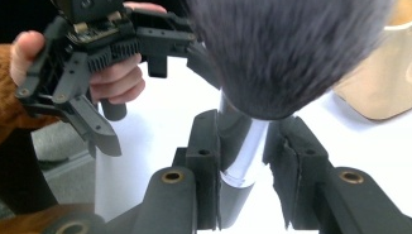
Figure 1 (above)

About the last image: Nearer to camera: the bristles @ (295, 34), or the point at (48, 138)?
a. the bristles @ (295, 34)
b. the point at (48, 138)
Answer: a
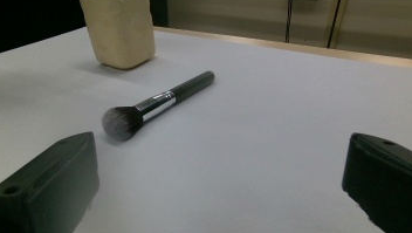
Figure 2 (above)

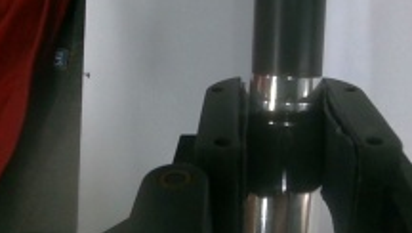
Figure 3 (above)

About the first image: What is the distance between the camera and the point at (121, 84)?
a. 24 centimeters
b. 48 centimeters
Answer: a
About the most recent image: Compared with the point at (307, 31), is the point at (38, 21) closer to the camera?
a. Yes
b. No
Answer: b
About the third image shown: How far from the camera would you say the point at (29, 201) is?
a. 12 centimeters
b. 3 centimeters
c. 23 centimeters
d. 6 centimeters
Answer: c
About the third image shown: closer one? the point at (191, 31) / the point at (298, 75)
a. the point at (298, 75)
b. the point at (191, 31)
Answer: a
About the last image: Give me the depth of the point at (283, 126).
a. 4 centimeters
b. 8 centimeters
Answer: b
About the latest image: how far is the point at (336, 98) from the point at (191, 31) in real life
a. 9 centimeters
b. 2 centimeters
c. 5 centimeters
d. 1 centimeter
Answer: a
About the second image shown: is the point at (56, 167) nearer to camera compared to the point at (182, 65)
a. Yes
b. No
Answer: a
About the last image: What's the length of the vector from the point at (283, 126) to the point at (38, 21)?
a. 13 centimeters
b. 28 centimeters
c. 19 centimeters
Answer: c
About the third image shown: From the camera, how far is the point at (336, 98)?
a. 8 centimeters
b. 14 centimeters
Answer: a
